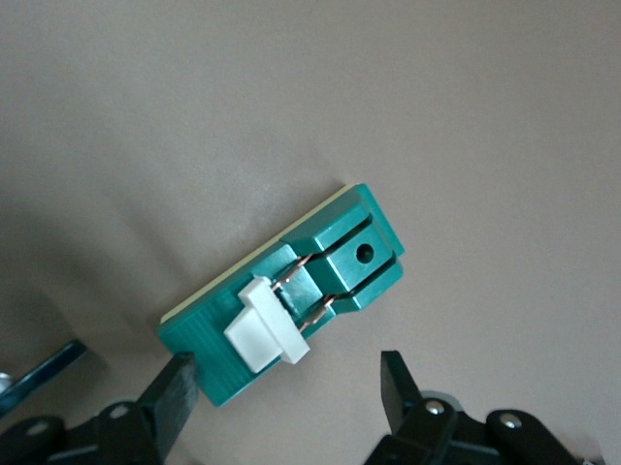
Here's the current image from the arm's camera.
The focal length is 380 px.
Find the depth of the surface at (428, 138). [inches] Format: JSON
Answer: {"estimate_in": 9.0}
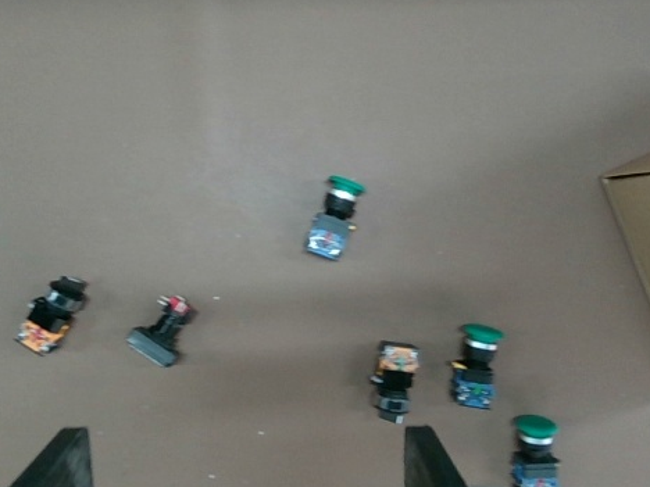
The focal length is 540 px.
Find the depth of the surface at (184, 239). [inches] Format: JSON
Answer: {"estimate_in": 20.9}
